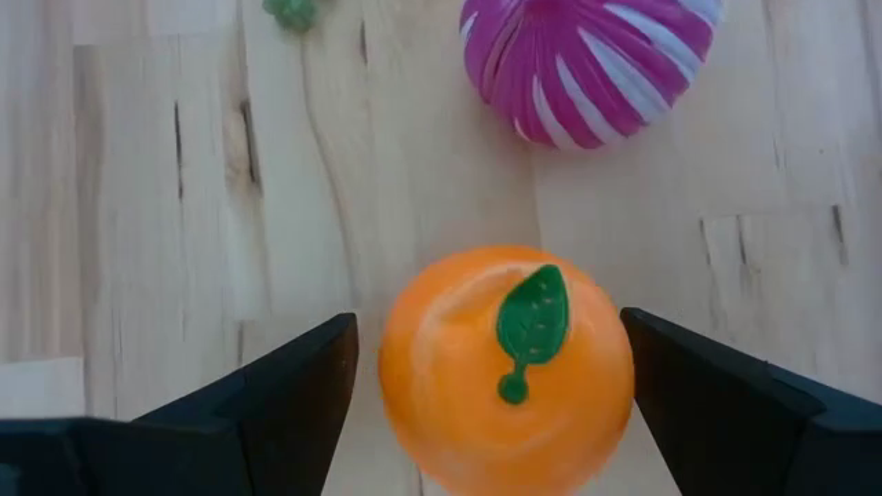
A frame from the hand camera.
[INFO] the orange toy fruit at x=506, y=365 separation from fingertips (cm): 2.8
